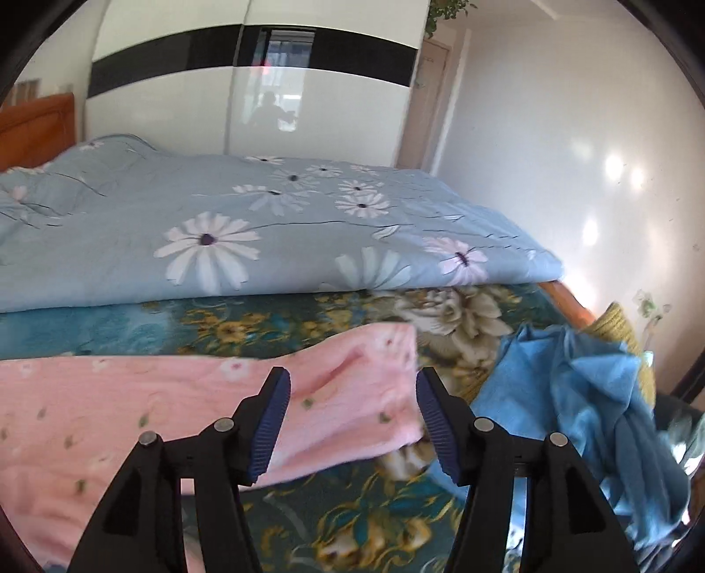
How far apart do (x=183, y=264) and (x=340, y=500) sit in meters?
0.380

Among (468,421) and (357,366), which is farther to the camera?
(357,366)

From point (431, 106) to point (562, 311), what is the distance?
10.558 ft

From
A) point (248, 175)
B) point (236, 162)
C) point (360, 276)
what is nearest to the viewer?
point (360, 276)

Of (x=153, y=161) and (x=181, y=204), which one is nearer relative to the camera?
(x=181, y=204)

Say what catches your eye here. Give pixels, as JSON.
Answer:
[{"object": "blue cloth", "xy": [586, 396]}]

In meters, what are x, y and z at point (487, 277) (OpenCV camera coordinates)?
(0.286, -0.054, 0.514)

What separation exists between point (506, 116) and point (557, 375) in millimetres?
2644

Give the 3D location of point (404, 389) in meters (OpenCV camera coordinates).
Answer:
(0.060, 0.096, 0.286)

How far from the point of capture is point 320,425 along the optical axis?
0.233 metres

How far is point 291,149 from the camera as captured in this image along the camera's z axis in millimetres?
1372

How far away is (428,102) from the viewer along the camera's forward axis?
253.4 centimetres

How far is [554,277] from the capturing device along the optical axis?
600mm

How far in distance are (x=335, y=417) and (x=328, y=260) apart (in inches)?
9.91

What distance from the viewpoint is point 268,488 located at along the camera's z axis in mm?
201

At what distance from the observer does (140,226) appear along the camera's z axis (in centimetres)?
42.8

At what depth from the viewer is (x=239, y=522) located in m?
0.042

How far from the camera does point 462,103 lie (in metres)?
2.237
